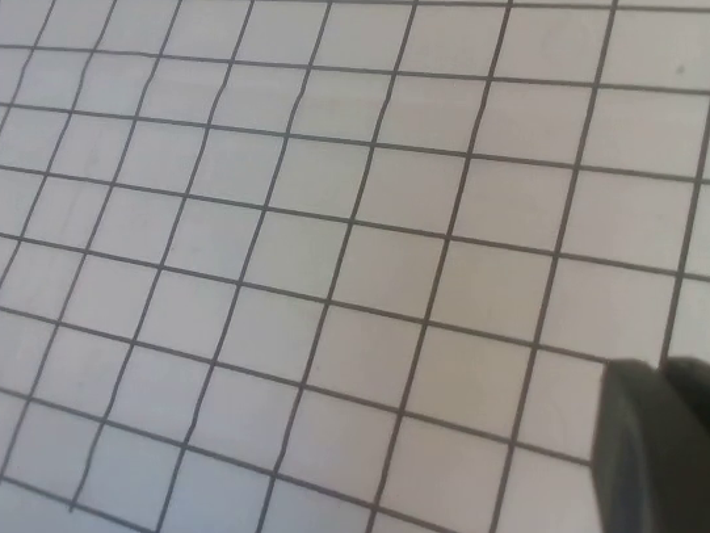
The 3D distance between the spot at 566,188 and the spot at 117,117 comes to 25.5 cm.
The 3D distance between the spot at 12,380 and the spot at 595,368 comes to 29.2 cm.
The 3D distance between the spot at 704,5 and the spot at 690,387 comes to 29.6 cm.
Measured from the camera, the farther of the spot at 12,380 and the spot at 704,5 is the spot at 12,380.
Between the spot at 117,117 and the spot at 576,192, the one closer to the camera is the spot at 576,192.
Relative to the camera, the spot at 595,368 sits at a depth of 31.6 cm.
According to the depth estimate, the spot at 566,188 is 34.3 cm from the camera.
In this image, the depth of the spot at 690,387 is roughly 10.2 cm.
